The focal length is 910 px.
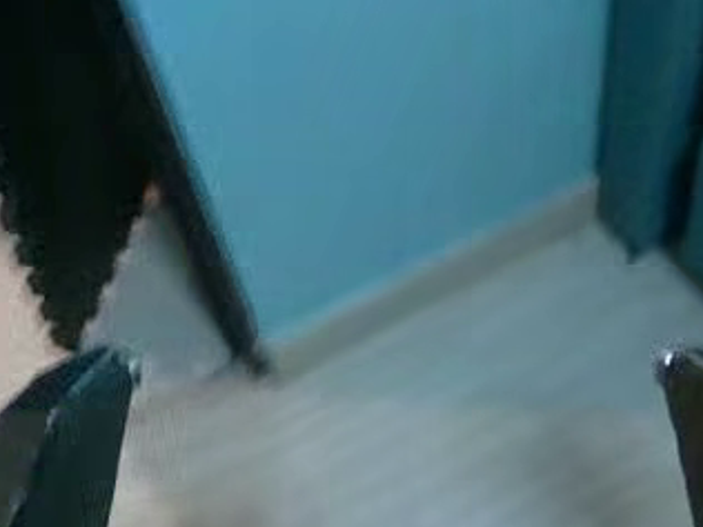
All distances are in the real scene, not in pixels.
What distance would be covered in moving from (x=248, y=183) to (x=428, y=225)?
22.8 centimetres

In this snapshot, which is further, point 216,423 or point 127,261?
point 127,261

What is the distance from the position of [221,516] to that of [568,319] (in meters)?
0.42

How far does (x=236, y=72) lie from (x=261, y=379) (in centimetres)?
40.0

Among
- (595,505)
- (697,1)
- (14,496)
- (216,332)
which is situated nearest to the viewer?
(14,496)

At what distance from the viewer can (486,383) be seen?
95.3cm

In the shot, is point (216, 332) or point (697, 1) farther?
point (216, 332)

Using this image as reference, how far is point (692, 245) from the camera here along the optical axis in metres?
0.94

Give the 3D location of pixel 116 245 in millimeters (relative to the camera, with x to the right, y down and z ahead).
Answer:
(-269, -21, 1039)

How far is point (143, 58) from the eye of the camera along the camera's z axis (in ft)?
2.10

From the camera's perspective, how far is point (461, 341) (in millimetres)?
986

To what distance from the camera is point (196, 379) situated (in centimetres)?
99.5

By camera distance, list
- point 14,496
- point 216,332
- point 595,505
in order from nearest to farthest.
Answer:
point 14,496
point 595,505
point 216,332

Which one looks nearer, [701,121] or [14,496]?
[14,496]

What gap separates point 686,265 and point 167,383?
572mm

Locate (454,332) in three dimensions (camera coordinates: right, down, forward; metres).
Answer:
(0.113, 0.075, 0.996)

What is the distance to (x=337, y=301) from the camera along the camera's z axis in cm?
94.2

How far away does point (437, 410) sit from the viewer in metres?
0.94

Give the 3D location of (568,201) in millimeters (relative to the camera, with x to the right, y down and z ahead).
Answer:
(242, -70, 1017)

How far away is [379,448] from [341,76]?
1.264ft

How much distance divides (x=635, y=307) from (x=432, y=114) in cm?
33.6

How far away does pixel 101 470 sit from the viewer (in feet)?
0.33

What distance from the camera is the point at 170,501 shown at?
35.94 inches
